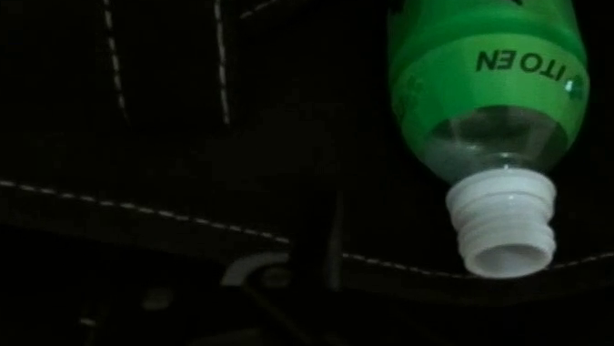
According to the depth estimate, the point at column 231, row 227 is 0.170 meters from the camera.
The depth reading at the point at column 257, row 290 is 0.114 meters.
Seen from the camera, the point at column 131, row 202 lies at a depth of 0.167 meters.
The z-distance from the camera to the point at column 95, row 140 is 0.185 meters.
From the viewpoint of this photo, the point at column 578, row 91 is 0.198 meters away.
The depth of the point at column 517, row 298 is 0.191 meters.
